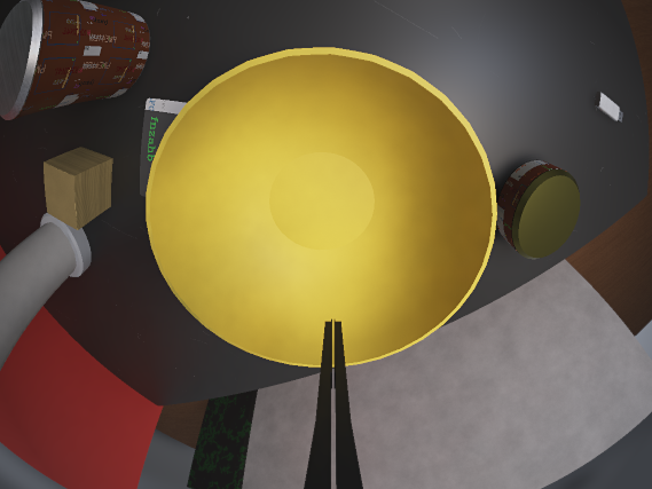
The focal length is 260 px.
Input: camera to the can seen at 537,208 distance pls
Give it in millimeters. Just the number.
Output: 158
Input: camera to the block seen at 78,186 distance pls
Give it in millimeters. Just the number.
Output: 142
Input: camera to the bowl seen at 321,206 distance pls
Give it in millimeters. Just the number.
Output: 197
Input: camera to pixel 217,340 distance pls
Give it in millimeters. Just the number.
Output: 288
Input: camera to pixel 224,289 distance pls
Give it in millimeters. Just the number.
Output: 185
Input: camera to pixel 297,428 distance pls
Give it in millimeters. Just the number.
Output: 584
